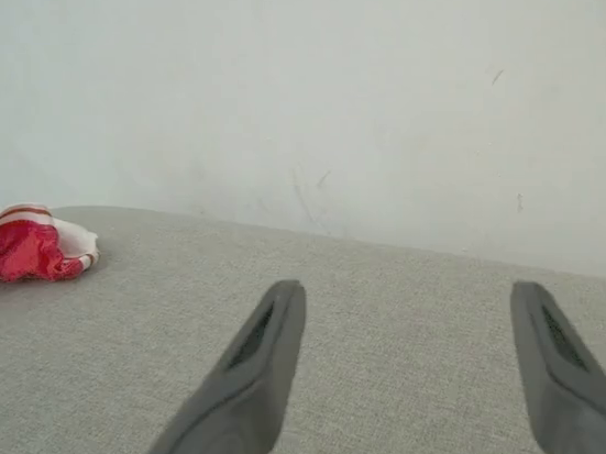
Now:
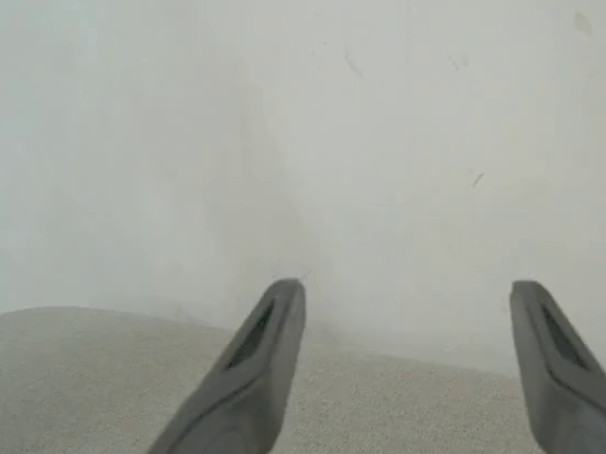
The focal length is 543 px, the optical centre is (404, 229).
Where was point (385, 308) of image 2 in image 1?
[402, 204]
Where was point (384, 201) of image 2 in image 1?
[403, 98]
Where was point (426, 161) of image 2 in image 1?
[445, 55]
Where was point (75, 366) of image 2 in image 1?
[115, 250]
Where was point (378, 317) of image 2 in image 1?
[396, 213]
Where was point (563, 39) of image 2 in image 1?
out of view
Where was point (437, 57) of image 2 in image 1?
out of view
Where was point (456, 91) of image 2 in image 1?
out of view
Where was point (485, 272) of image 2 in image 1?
[500, 167]
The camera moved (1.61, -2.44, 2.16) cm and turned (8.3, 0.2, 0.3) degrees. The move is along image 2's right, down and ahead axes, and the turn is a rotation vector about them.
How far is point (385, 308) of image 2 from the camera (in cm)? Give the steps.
Match in image 1: (402, 204)
Lens distortion: small
Without the rotation = (402, 204) rotated by (-8.3, -0.2, -0.3) degrees = (400, 283)
Shift in y = 283 - 308 = -25 px
Pixels from centre = 283 - 229 = 54 px
Depth = (focal length * move down - pixels from centre * move ahead) / shift = (543 * (-2.44) - 54 * 2.16) / (-25) = (-1324.92 - 116.64) / (-25) = -1441.56 / (-25) = 57.7 cm
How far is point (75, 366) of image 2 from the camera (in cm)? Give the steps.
Match in image 1: (115, 250)
Lens distortion: small
Without the rotation = (115, 250) rotated by (-8.3, -0.2, -0.3) degrees = (108, 331)
Shift in y = 331 - 366 = -35 px
Pixels from centre = 331 - 229 = 102 px
Depth = (focal length * move down - pixels from centre * move ahead) / shift = (543 * (-2.44) - 102 * 2.16) / (-35) = (-1324.92 - 220.32) / (-35) = -1545.24 / (-35) = 44.1 cm
